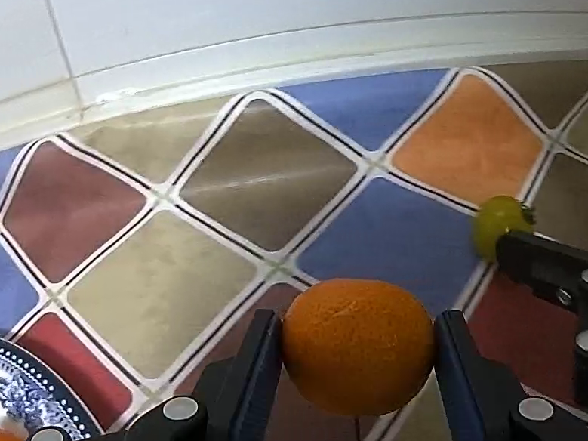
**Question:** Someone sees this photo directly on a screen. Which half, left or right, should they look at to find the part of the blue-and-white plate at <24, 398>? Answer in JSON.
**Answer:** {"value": "left"}

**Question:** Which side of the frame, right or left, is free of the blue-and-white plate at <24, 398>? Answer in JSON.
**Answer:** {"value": "right"}

